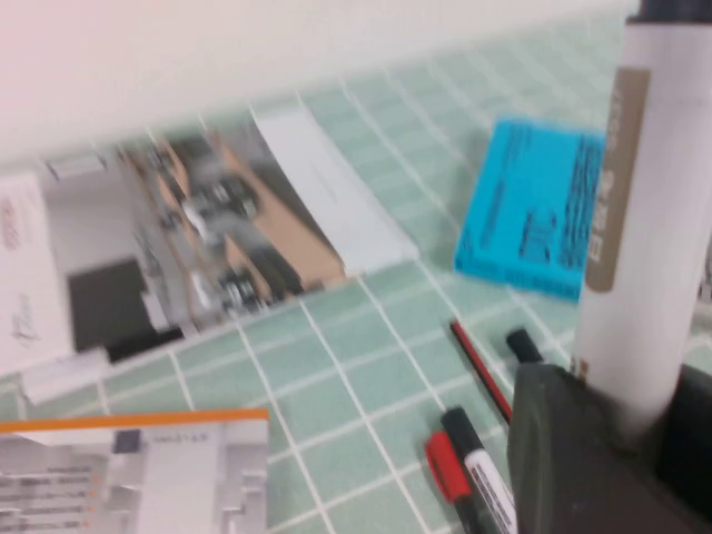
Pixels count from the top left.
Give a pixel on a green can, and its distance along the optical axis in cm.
No green can in view, so I can't say.
